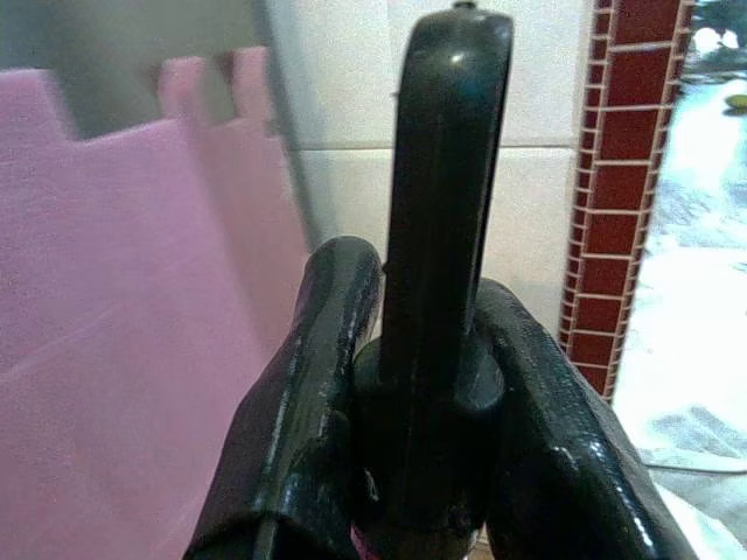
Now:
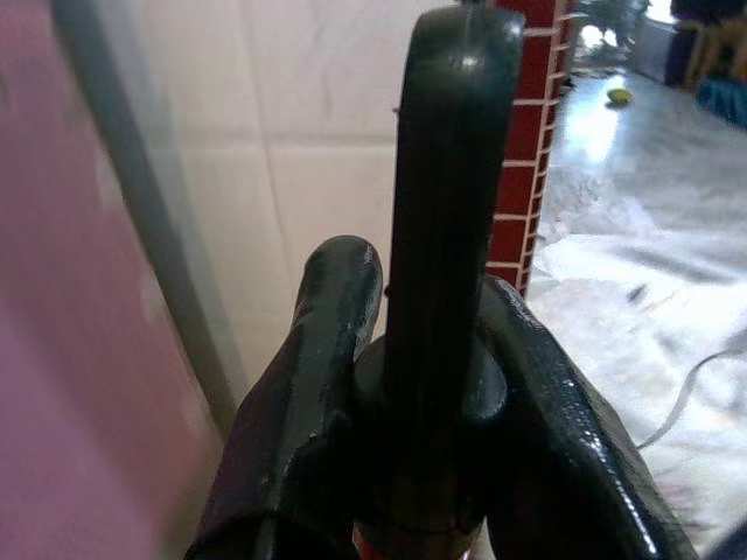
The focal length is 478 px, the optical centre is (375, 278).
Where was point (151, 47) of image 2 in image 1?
[319, 72]
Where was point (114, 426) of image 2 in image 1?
hidden
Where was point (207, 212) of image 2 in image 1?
[348, 205]
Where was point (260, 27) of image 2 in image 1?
hidden
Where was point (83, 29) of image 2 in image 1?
[269, 62]
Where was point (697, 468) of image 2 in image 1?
out of view
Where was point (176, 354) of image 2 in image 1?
hidden
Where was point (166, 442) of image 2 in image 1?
hidden
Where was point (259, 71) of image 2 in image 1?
hidden
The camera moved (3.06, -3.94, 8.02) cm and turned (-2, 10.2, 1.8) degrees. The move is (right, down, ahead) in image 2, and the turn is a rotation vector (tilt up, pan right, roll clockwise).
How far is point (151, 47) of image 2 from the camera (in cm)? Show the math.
Same point in image 1: (319, 72)
Lens distortion: small
Without the rotation = (319, 72) rotated by (2, -10.2, -1.8) degrees = (221, 47)
Disparity in x = 221 - 151 = 70 px
Pixels from centre = 221 - 375 = -154 px
Depth = (focal length · move right - pixels from centre · move ahead) / disparity = (478 · 3.06 - (-154) · 8.02) / 70 = (1462.68 - (-1235.08)) / 70 = 2697.76 / 70 = 38.5 cm
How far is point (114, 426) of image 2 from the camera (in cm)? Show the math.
Same point in image 1: hidden, so can't triangulate
Estimated depth ≈ 36.0 cm
